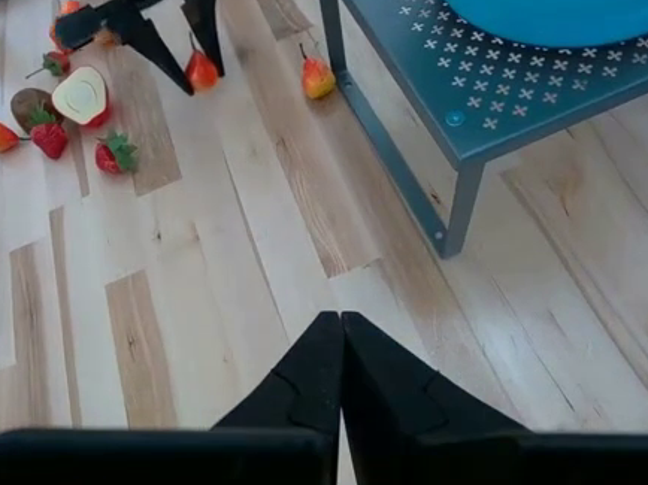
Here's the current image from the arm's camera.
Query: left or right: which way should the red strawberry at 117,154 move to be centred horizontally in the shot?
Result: right
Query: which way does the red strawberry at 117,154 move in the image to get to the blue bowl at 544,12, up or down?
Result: up
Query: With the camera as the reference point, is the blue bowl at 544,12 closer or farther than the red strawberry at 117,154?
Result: closer
